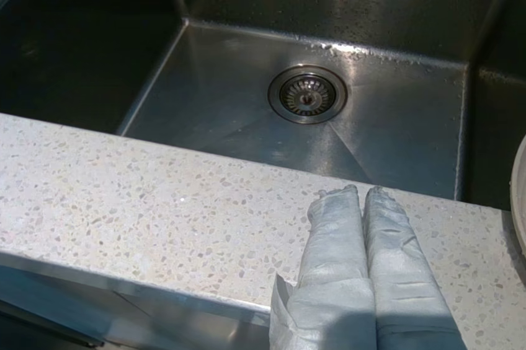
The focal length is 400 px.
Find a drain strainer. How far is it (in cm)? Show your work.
Position in the image: (306, 88)
Edges: (268, 94), (346, 94)
Size in the image = 346 - 268 = 78 px
Real size ~ 11.3 cm
Distance from the camera = focal length * real size / size in the image = 400 * 11.3 / 78 = 57.9 cm
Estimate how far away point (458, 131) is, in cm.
55.0
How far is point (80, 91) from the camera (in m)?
0.472
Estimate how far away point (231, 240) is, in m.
0.230
